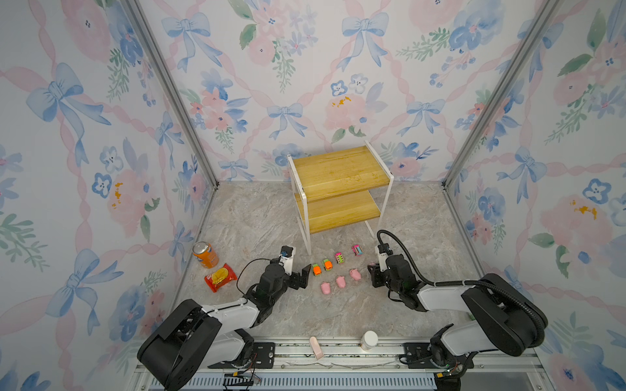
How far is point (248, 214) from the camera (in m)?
1.106
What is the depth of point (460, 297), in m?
0.496
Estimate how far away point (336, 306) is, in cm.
85.3
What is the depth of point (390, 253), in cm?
81.1
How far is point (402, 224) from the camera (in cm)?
107.4
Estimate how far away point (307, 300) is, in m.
0.869
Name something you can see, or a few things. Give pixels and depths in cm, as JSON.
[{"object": "white bottle cap", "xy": [370, 340], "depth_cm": 71.6}, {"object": "wooden two-tier white-frame shelf", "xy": [331, 190], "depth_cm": 74.8}, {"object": "pink eraser block", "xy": [313, 339], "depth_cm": 75.7}]
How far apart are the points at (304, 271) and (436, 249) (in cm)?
56.7
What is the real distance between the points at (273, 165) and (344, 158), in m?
0.461
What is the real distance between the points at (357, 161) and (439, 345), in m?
0.596
